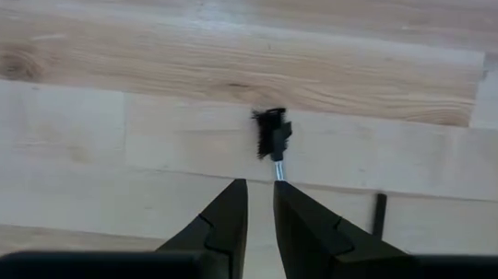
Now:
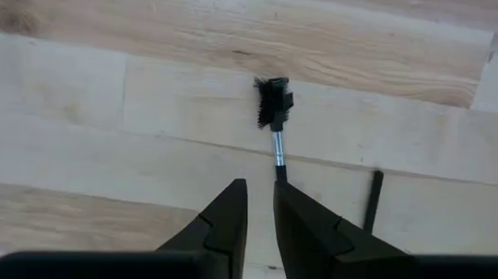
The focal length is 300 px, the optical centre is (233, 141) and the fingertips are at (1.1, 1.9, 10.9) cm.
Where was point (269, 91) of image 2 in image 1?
[267, 121]
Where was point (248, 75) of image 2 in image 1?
[245, 107]
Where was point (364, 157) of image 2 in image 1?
[366, 181]
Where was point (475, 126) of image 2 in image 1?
[474, 144]
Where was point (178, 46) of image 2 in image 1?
[175, 82]
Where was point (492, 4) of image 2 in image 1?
[482, 26]
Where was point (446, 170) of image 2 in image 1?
[450, 189]
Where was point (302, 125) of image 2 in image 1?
[301, 152]
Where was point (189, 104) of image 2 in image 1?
[189, 138]
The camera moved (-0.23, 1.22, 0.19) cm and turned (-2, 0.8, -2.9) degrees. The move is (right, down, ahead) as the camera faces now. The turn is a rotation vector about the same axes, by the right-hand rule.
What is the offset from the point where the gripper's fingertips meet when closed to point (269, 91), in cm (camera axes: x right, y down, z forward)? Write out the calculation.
Match in image 1: (267, 121)
Lens distortion: small
Corrected for the turn = (267, 121) rotated by (2, -0.8, 2.9) degrees = (264, 112)
Shift in y = 112 - 91 = 21 px
Pixels from centre = 112 - 141 = -29 px
Depth = (focal length · move down - pixels from centre · move ahead) / shift = (300 · 1.22 - (-29) · 0.19) / 21 = (366 - (-5.51)) / 21 = 371.51 / 21 = 17.7 cm
Right of the camera = (x - centre x) · depth / focal length = (269 - 233) · 17.7 / 300 = 2.1 cm
Down from the camera = (y - centre y) · depth / focal length = (91 - 141) · 17.7 / 300 = -3.0 cm
From the fingertips = (right, down, depth) - fingertips = (2.1, -3.0, 17.7) - (1.1, 1.9, 10.9) = (1.0, -4.9, 6.8) cm
Between the fingers? no
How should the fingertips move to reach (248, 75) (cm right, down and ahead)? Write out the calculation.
Match in image 1: (245, 107)
Lens distortion: small
Corrected for the turn = (245, 107) rotated by (2, -0.8, 2.9) degrees = (243, 97)
Shift in y = 97 - 75 = 22 px
Pixels from centre = 97 - 141 = -44 px
Depth = (focal length · move down - pixels from centre · move ahead) / shift = (300 · 1.22 - (-44) · 0.19) / 22 = (366 - (-8.36)) / 22 = 374.36 / 22 = 17.0 cm
Right of the camera = (x - centre x) · depth / focal length = (248 - 233) · 17.0 / 300 = 0.8 cm
Down from the camera = (y - centre y) · depth / focal length = (75 - 141) · 17.0 / 300 = -3.7 cm
From the fingertips = (right, down, depth) - fingertips = (0.8, -3.7, 17.0) - (1.1, 1.9, 10.9) = (-0.3, -5.6, 6.1) cm
Between the fingers? no
